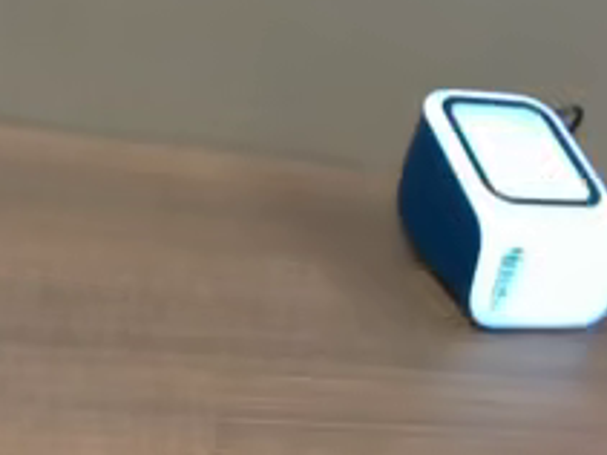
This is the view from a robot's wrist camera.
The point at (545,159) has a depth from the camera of 53.3 centimetres.
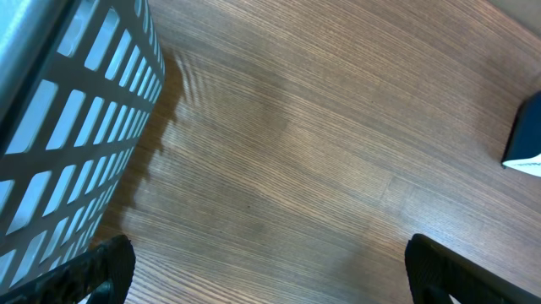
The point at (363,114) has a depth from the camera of 36.0 centimetres.
